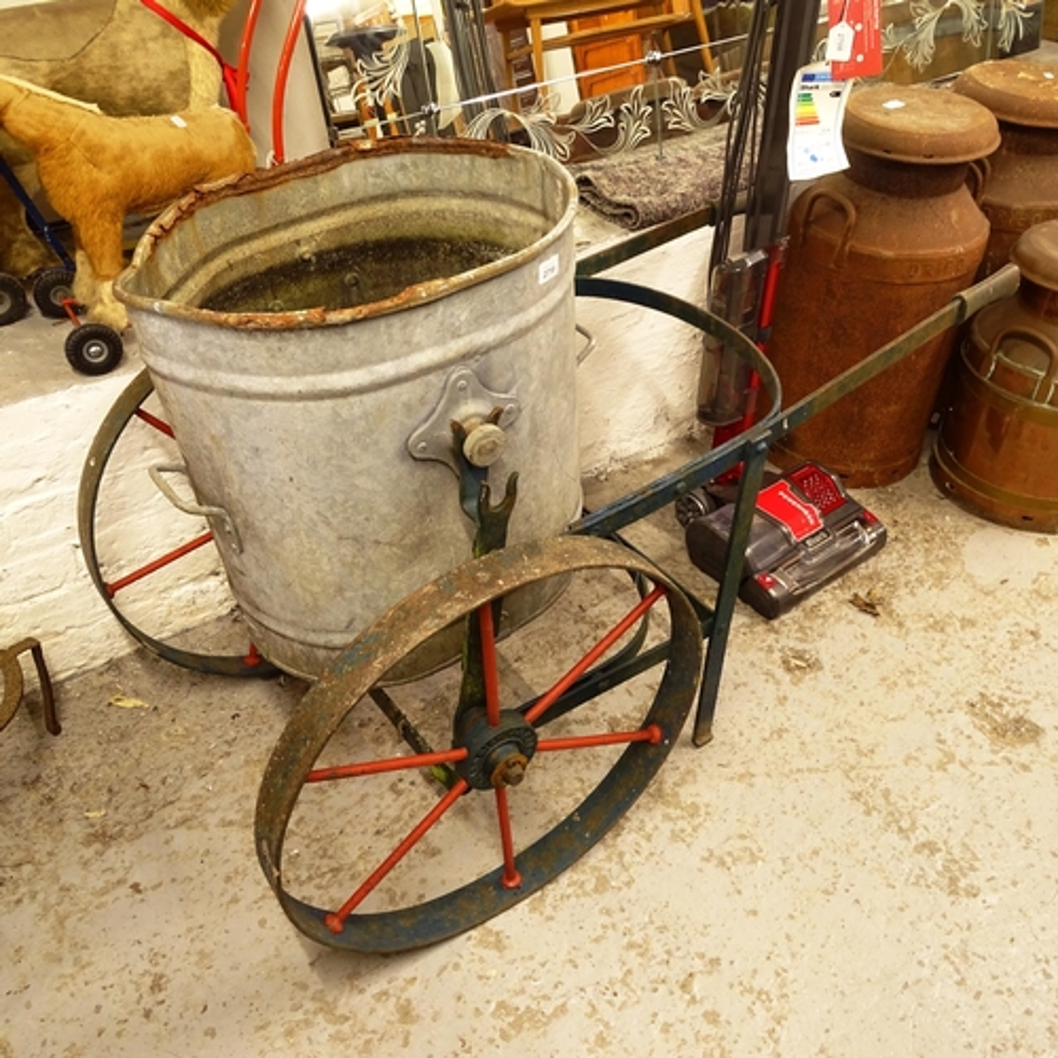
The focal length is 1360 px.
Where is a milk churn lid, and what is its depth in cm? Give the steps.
Location: (919, 125)
Opposite edges: (845, 117), (997, 134)
Span in the image = sqrt((997 - 845)^2 + (134 - 117)^2) = 153 px
True span: about 21.4 cm
Distance from the camera = focal length * true span / span in the image = 1360 * 21.4 / 153 = 190.2 cm
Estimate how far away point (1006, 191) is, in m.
2.058
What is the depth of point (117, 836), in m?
1.751
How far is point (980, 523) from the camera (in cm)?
214.3
